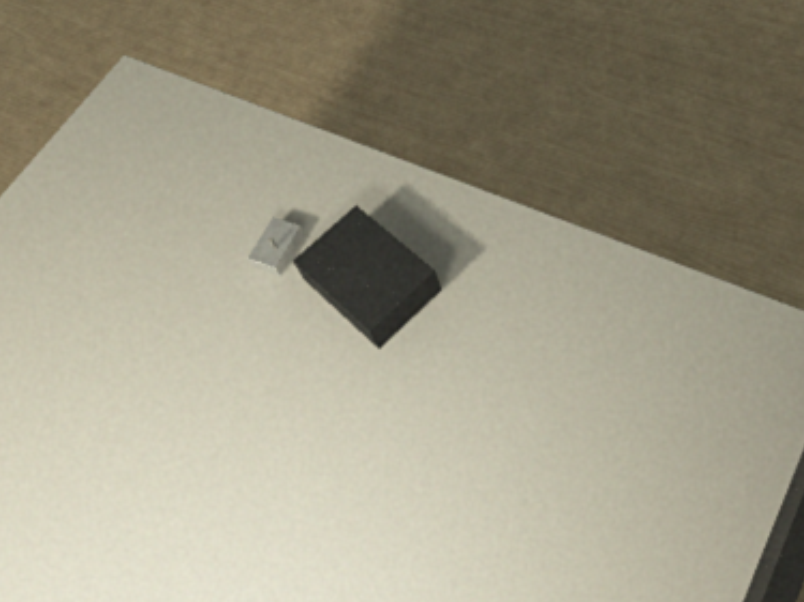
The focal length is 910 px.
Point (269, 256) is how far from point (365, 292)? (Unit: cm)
15.8
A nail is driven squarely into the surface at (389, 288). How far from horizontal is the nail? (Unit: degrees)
90
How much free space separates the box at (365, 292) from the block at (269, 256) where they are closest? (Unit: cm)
3.2
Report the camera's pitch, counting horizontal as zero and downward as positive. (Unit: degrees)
60
